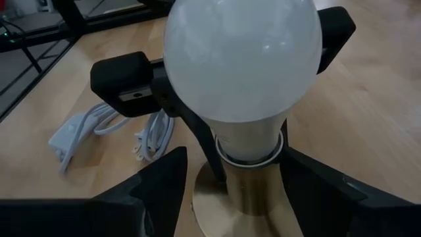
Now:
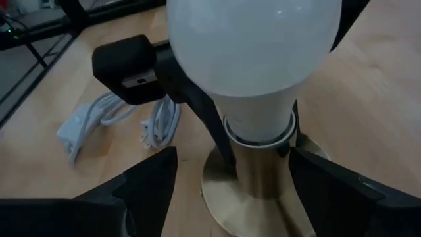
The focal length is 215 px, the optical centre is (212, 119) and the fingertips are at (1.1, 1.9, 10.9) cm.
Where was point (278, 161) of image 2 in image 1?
[267, 179]
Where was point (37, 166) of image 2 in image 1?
[28, 173]
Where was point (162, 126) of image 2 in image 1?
[155, 138]
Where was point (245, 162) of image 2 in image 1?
[234, 179]
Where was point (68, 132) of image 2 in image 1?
[61, 140]
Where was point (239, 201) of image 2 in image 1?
[228, 216]
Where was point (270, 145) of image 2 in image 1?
[259, 164]
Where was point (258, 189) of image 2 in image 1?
[248, 205]
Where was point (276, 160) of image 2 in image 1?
[265, 177]
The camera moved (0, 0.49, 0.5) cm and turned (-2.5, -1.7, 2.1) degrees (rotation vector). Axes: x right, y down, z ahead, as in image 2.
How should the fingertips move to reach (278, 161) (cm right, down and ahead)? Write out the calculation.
In image 1: (267, 179)
Lens distortion: small
With the camera's turn undone = (267, 179) rotated by (2.5, 1.7, -2.1) degrees = (275, 167)
Shift in y = 167 - 161 = 6 px, too small to triangulate
Estimated depth ≈ 12.7 cm
Right of the camera = (x - centre x) × depth / focal length = (278 - 212) × 12.7 / 215 = 3.9 cm
Down from the camera = (y - centre y) × depth / focal length = (161 - 119) × 12.7 / 215 = 2.5 cm
From the fingertips = (right, down, depth) - fingertips = (3.9, 2.5, 12.7) - (1.1, 1.9, 10.9) = (2.8, 0.6, 1.8) cm
Would closing now pinch that exact spot? maybe
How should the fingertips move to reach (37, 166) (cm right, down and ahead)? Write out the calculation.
In image 1: (28, 173)
Lens distortion: small
With the camera's turn undone = (28, 173) rotated by (2.5, 1.7, -2.1) degrees = (42, 168)
Shift in x = 42 - 37 = 5 px, too small to triangulate
Estimated depth ≈ 24.6 cm
Right of the camera ≈ -20.4 cm
Down from the camera ≈ 5.5 cm
From the fingertips = (right, down, depth) - fingertips = (-20.4, 5.5, 24.6) - (1.1, 1.9, 10.9) = (-21.5, 3.6, 13.7) cm
Would closing now pinch that exact spot? no
